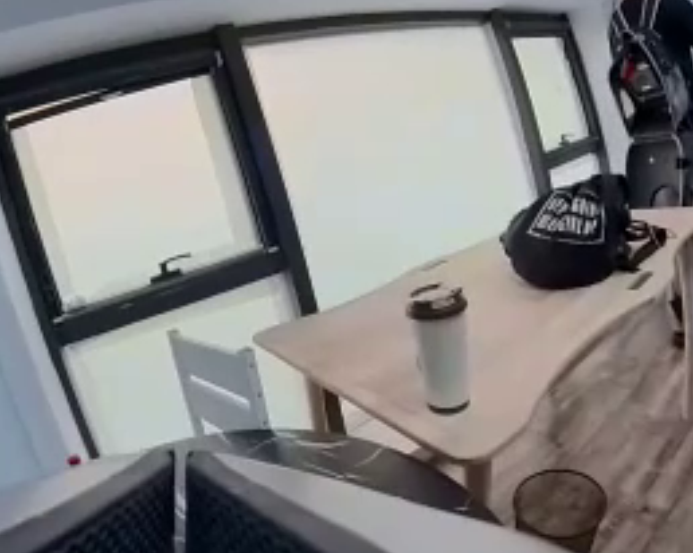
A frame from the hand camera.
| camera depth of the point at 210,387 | 0.892 m |
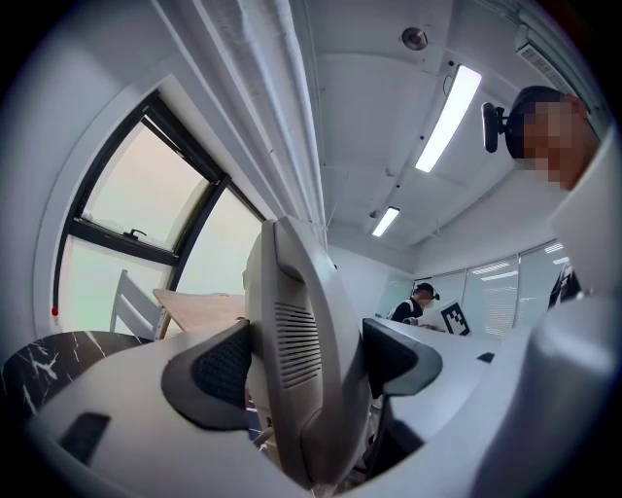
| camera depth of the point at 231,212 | 1.513 m |
